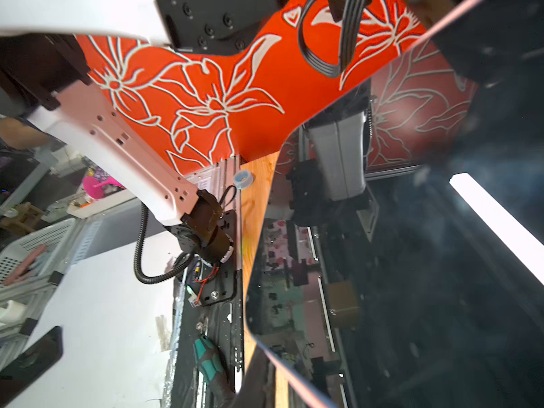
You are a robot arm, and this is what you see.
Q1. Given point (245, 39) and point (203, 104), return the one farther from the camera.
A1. point (203, 104)

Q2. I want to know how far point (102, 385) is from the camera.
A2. 0.408 m

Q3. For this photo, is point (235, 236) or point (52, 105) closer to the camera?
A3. point (52, 105)

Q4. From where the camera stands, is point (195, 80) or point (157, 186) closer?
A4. point (157, 186)

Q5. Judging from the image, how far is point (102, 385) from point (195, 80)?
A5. 0.595 m

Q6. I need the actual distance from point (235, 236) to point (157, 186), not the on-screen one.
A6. 0.222 m

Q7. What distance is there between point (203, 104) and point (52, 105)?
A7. 0.396 m

